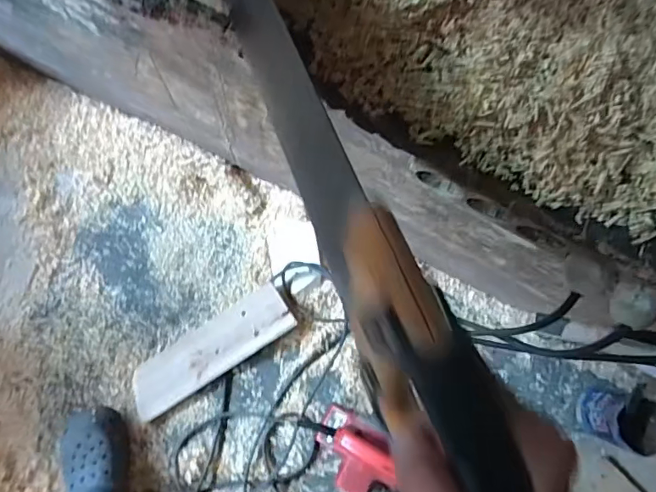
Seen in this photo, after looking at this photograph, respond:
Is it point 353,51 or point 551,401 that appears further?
point 551,401

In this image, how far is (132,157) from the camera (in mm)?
996

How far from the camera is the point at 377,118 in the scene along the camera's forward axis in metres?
0.304

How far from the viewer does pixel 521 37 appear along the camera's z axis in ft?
1.015

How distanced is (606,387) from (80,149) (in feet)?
3.938

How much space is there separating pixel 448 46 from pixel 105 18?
45.1cm

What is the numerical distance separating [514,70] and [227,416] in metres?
0.873

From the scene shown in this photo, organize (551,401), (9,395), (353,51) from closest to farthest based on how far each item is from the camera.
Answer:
(353,51), (9,395), (551,401)

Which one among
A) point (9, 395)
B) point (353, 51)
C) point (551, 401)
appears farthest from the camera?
point (551, 401)

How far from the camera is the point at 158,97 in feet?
2.583

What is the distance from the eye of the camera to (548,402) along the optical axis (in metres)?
1.052

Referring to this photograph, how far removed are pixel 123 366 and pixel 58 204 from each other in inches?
13.50

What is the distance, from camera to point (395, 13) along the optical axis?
0.299 m

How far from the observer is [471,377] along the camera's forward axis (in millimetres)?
201

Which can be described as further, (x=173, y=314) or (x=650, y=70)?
(x=173, y=314)

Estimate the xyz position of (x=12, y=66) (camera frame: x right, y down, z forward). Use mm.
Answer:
(-620, -352, 976)

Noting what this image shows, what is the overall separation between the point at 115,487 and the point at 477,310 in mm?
779

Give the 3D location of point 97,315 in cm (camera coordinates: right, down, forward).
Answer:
(-45.4, 13.8, 98.1)

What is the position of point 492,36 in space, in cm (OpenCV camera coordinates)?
(10.1, -12.9, 30.7)

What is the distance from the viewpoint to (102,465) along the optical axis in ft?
2.922

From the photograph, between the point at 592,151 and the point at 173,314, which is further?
the point at 173,314

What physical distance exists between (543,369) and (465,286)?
0.244 m

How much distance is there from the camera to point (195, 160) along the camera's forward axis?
1.000m
